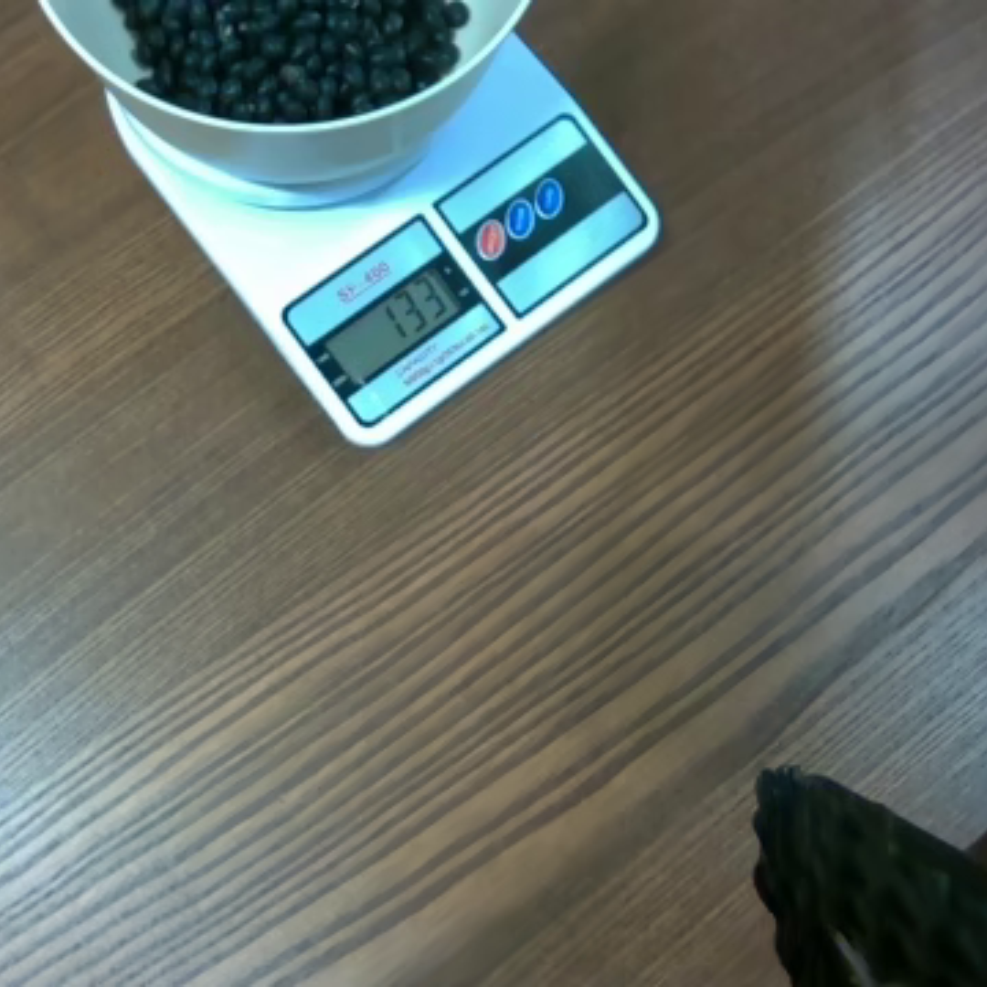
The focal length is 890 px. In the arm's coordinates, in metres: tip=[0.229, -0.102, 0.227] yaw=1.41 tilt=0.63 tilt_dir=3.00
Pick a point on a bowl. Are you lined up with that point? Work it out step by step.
Bowl: at (327, 152)
Spot straight below the gripper: (373, 701)
Gap right in the image ≈ -0.015 m
Gap up in the image ≈ 0.169 m
Image right, in the arm's axes = (cos(yaw), sin(yaw)) = (cos(1.41), sin(1.41)) = (0.160, 0.987)
Image up, in the arm's axes = (-sin(yaw), cos(yaw)) = (-0.987, 0.160)
Move = gap right · image right + gap up · image up = -0.015 · (0.160, 0.987) + 0.169 · (-0.987, 0.160) = (-0.169, 0.012) m
New position = tip + move = (0.229, -0.102) + (-0.169, 0.012) = (0.060, -0.090) m
Length of the move = √((-0.169)² + 0.012²) = 0.169 m
Lined up (within 0.02 m)? 0.169 ≥ 0.02, so no
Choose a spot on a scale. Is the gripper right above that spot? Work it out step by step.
Scale: at (407, 272)
Spot straight below the gripper: (373, 701)
Gap right in the image ≈ 0.012 m
Gap up in the image ≈ 0.159 m
Image right, in the arm's axes = (cos(yaw), sin(yaw)) = (cos(1.41), sin(1.41)) = (0.160, 0.987)
Image up, in the arm's axes = (-sin(yaw), cos(yaw)) = (-0.987, 0.160)
Move = gap right · image right + gap up · image up = 0.012 · (0.160, 0.987) + 0.159 · (-0.987, 0.160) = (-0.155, 0.037) m
New position = tip + move = (0.229, -0.102) + (-0.155, 0.037) = (0.074, -0.065) m
Length of the move = √((-0.155)² + 0.037²) = 0.159 m
Lined up (within 0.02 m)? 0.159 ≥ 0.02, so no
